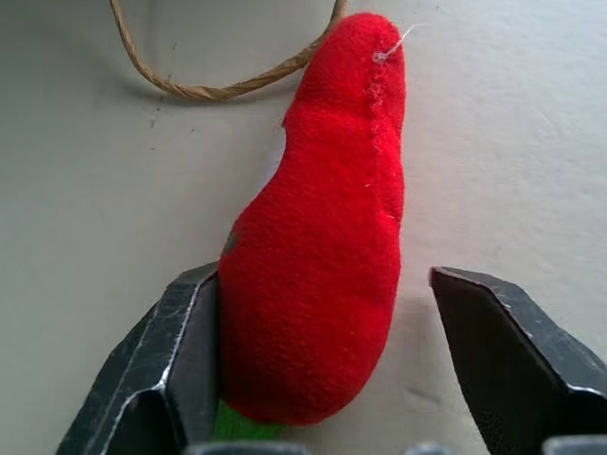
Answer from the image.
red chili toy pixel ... (320, 242)
